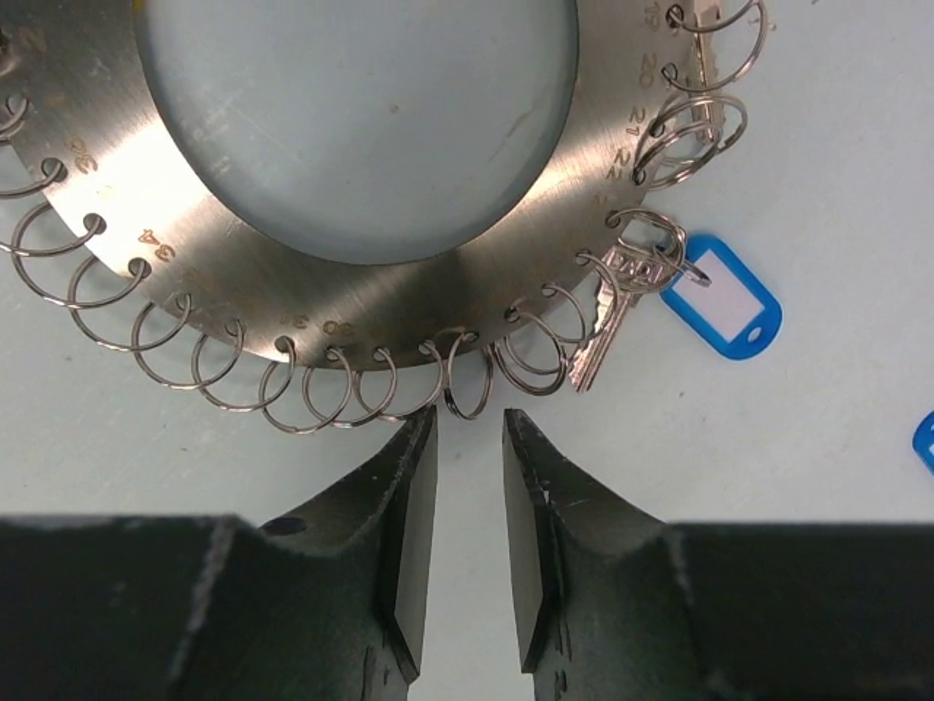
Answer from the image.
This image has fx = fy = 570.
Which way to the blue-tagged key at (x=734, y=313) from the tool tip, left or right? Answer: right
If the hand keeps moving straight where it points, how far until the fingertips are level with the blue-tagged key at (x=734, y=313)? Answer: roughly 1.4 inches
